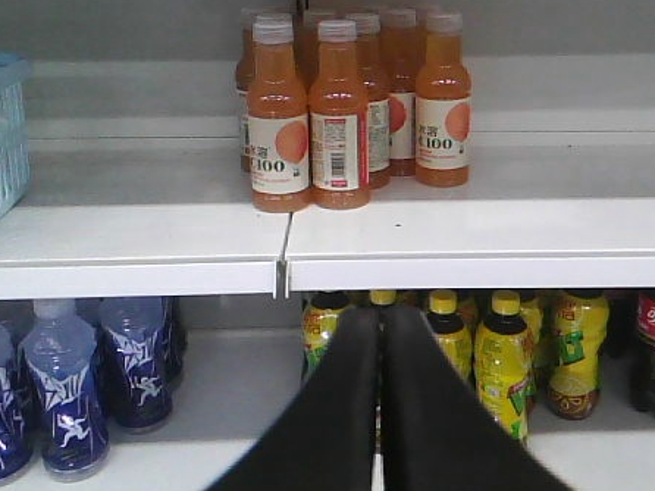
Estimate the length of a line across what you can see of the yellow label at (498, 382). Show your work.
Real size ≈ 5.8 cm
Edges: (476, 381), (529, 384)
Size in pixels = sqrt((529 - 476)^2 + (384 - 381)^2) = 53 px
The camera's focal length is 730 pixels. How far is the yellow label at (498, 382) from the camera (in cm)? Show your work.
Distance = focal length * real size / size in pixels = 730 * 5.8 / 53 = 79.9 cm
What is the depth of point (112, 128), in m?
0.985
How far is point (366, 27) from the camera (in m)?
0.797
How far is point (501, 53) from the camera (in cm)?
97.8
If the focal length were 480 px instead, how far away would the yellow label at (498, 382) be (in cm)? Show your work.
Distance = focal length * real size / size in pixels = 480 * 5.8 / 53 = 52.5 cm
